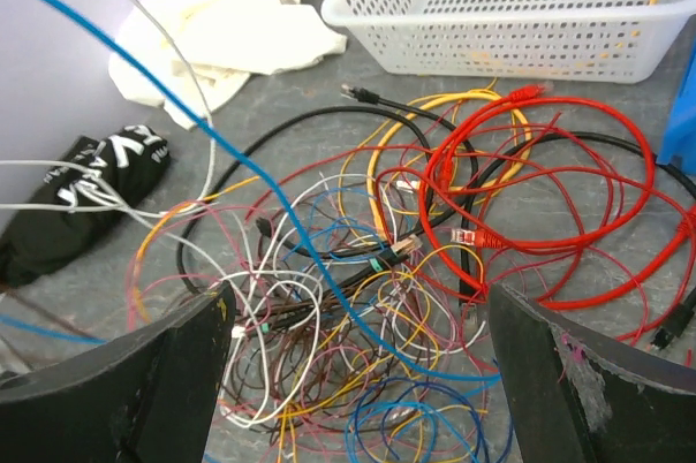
Operator: Suppose the white basket at x=580, y=21 gets nudged to the right in the picture; would it end up more centred?
Robot: no
Operator: From which side should air be blown at the white basket at x=580, y=21 to move it away from the photo's middle, right or left?
Robot: left
